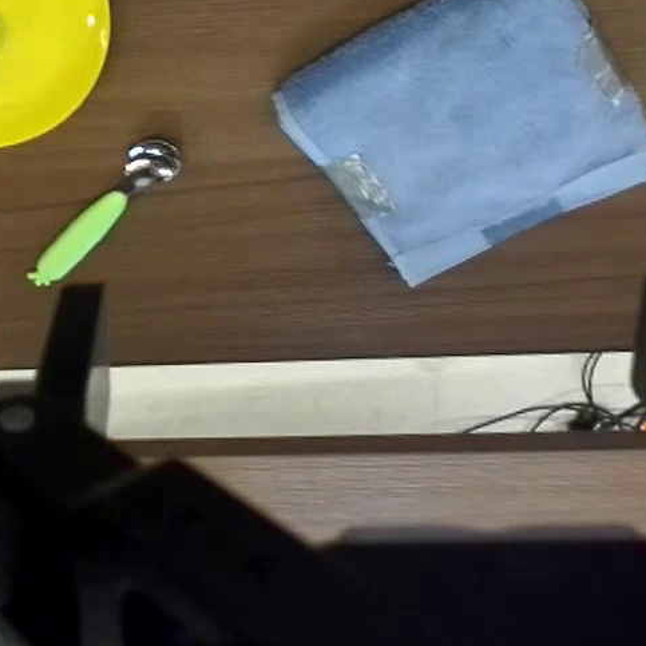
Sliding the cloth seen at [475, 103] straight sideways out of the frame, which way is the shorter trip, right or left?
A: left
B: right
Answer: B: right
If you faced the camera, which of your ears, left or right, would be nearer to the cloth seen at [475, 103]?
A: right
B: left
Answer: B: left
